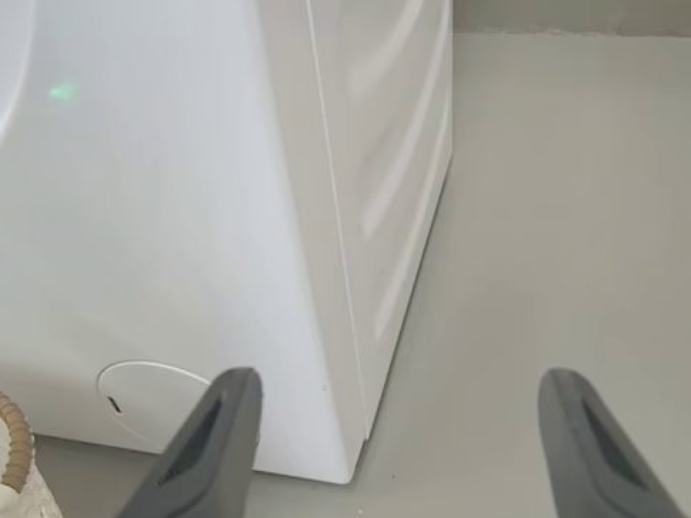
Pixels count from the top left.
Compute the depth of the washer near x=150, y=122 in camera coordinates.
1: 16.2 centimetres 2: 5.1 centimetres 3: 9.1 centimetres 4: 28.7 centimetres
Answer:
4: 28.7 centimetres
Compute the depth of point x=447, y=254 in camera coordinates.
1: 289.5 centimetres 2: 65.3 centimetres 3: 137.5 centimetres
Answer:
2: 65.3 centimetres
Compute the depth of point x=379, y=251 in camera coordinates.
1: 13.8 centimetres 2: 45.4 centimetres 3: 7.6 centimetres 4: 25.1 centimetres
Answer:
2: 45.4 centimetres
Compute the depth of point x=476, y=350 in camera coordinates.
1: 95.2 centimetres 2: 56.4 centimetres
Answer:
2: 56.4 centimetres
